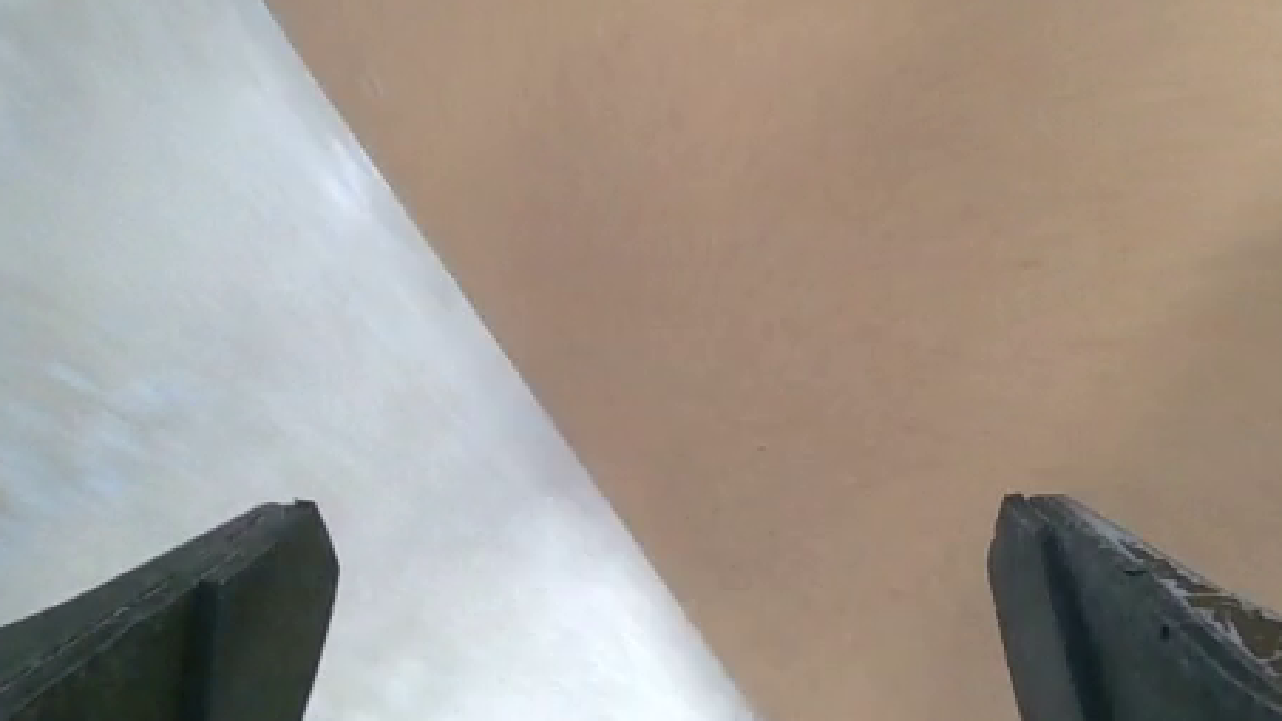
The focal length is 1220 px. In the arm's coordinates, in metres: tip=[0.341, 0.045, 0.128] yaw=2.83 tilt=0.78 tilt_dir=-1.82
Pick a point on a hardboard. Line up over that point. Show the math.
Hardboard: pixel (1124, 72)
Spot straight below the gripper: (727, 413)
Error right in the picture ≈ 0.085 m
Error up in the picture ≈ 0.075 m
Picture right, in the arm's axes = (cos(yaw), sin(yaw)) = (cos(2.83), sin(2.83)) = (-0.952, 0.307)
Picture up, in the arm's axes = (-sin(yaw), cos(yaw)) = (-0.307, -0.952)
Move = error right * picture right + error up * picture up = 0.085 * (-0.952, 0.307) + 0.075 * (-0.307, -0.952) = (-0.104, -0.045) m
Target = tip + move = (0.341, 0.045) + (-0.104, -0.045) = (0.237, 0.000) m
Length of the move = sqrt((-0.104)^2 + (-0.045)^2) = 0.113 m
Lined up to begin with (within 0.02 m)? 0.113 >= 0.02, so no
